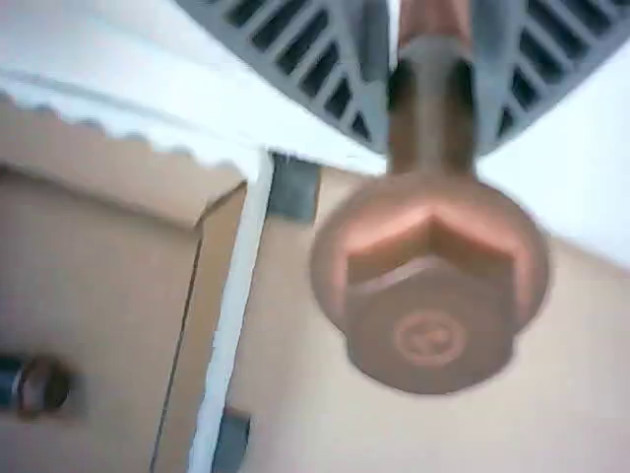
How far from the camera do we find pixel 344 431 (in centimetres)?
25.5

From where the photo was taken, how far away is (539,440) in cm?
26.0

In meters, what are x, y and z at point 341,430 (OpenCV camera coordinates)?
(0.015, 0.111, 0.255)

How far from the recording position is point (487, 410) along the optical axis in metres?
0.26

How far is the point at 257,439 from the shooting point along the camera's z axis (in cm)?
25.1

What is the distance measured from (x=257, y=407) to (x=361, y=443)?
63 mm

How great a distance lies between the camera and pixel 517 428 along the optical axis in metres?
0.26

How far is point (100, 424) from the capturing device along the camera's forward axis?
0.788 feet

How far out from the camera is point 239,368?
0.26m

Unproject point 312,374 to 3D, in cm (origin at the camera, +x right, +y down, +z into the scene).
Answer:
(-0.1, 8.1, 26.2)

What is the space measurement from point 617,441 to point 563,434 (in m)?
0.04

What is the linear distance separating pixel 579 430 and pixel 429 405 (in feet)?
0.30

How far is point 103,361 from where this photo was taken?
0.813ft

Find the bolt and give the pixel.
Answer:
(430, 286)
